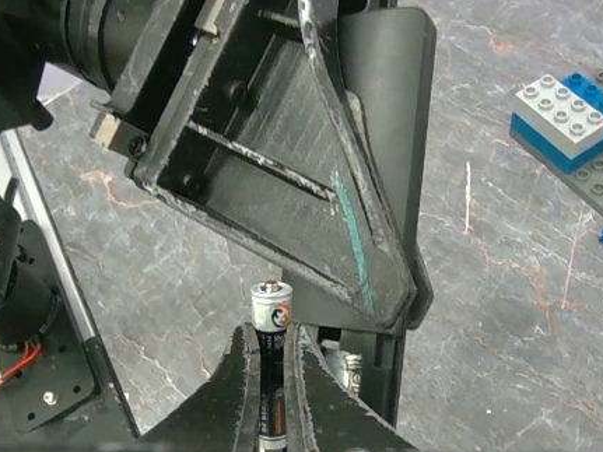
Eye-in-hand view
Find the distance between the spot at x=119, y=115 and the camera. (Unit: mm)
179 mm

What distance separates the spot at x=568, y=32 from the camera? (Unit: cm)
56.1 cm

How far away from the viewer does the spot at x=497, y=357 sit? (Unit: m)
0.417 m

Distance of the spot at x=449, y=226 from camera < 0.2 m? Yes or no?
no

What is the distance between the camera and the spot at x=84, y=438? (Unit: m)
0.439 m

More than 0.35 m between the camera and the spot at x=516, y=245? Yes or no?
yes

